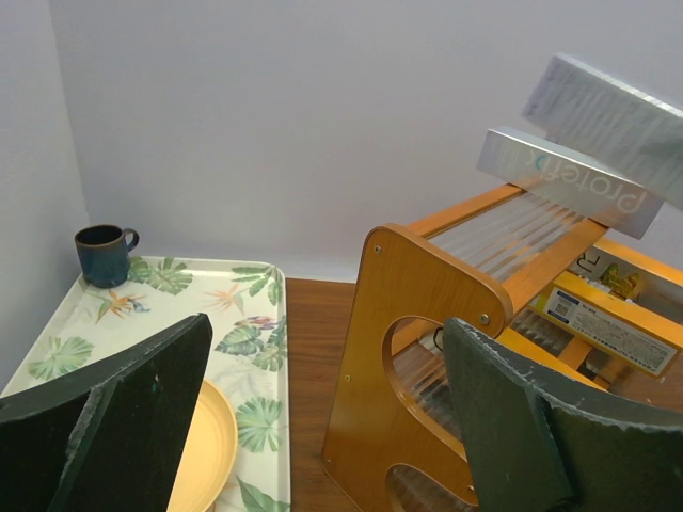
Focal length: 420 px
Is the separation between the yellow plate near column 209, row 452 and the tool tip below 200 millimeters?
no
